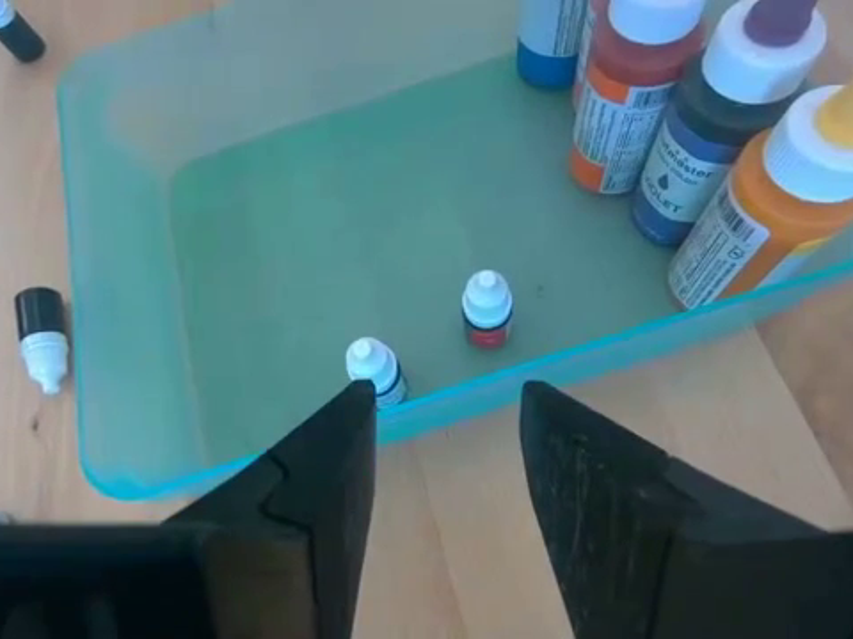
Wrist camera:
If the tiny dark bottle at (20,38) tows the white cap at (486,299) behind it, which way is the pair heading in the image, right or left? left
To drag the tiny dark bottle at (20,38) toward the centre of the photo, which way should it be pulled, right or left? right
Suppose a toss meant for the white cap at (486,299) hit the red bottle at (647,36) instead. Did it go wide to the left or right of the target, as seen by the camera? right
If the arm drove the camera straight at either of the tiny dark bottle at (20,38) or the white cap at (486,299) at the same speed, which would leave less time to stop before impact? the white cap
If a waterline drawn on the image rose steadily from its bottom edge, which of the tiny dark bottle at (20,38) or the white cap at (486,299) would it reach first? the white cap
